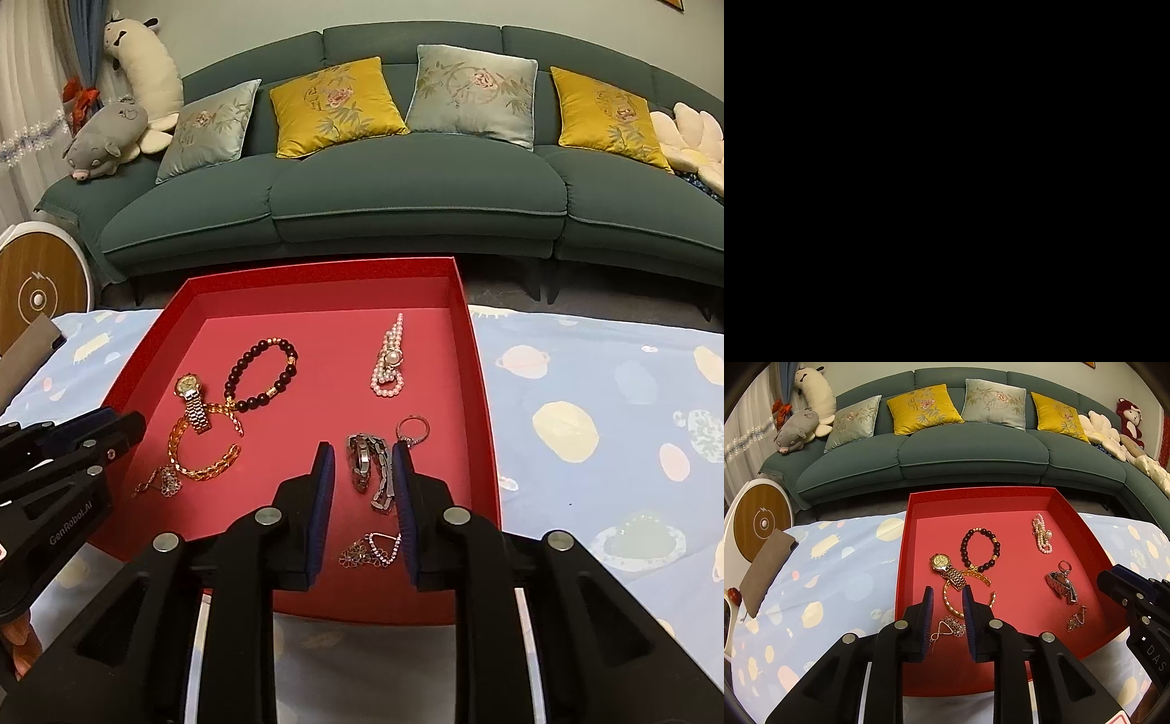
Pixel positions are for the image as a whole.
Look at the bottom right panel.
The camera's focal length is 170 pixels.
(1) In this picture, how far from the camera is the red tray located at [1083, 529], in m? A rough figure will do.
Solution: Approximately 0.18 meters.
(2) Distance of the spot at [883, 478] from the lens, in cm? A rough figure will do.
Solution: 72 centimeters.
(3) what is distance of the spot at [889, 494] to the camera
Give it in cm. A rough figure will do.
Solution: I'd estimate 108 centimeters.
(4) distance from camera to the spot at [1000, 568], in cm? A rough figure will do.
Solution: Around 21 centimeters.
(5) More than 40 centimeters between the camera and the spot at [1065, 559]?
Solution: no
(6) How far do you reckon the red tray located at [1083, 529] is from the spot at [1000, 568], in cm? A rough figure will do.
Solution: 14 centimeters
